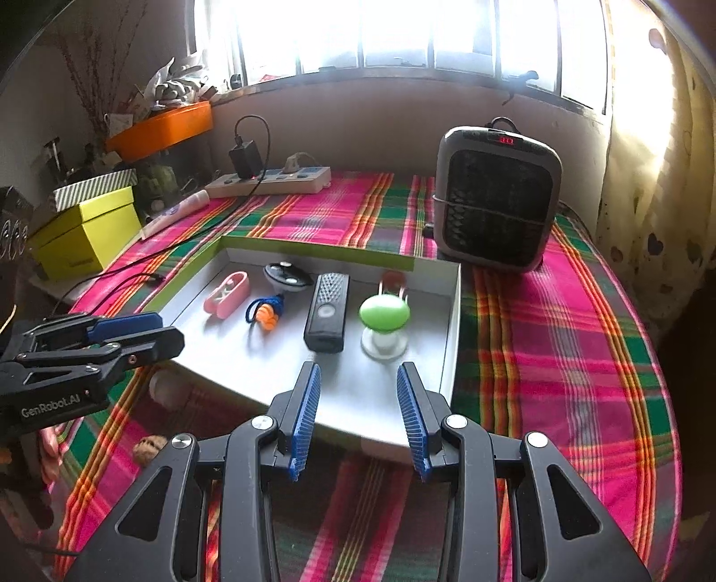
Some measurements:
[request] How far is the pink clip at <226, 294> from me, looking through this camera?
a) 22.7 centimeters
b) 68.7 centimeters
c) 39.5 centimeters
d) 13.1 centimeters
[reply] a) 22.7 centimeters
[request] Nearer to camera: the walnut at <149, 449>, or the grey heater at <497, 198>?
a) the walnut
b) the grey heater
[reply] a) the walnut
[request] Estimate the distance from the camera to the charger at <245, 160>.
a) 25.2 centimeters
b) 15.2 centimeters
c) 9.1 centimeters
d) 42.0 centimeters
[reply] d) 42.0 centimeters
[request] Is the black remote at <328, 311> nearer the camera than the point at <575, 203>, or is it the reverse?
a) the black remote at <328, 311>
b) the point at <575, 203>
[reply] a) the black remote at <328, 311>
[request] I need the depth offset of the point at <447, 345> relative to the point at <447, 461>, please.
a) 24.1 centimeters
b) 12.2 centimeters
c) 3.1 centimeters
d) 6.2 centimeters
[reply] b) 12.2 centimeters
[request] Depth reading at the point at <351, 146>?
a) 25.5 centimeters
b) 50.8 centimeters
[reply] b) 50.8 centimeters
[request] how far the charger at <245, 160> from the pink clip at <226, 294>
a) 53.7 centimeters
b) 32.4 centimeters
[reply] b) 32.4 centimeters
[request] Along the camera's viewing axis, how much farther is the point at <221, 418> than the point at <147, 335>?
a) 3.5 centimeters
b) 11.1 centimeters
c) 1.9 centimeters
d) 6.2 centimeters
[reply] a) 3.5 centimeters
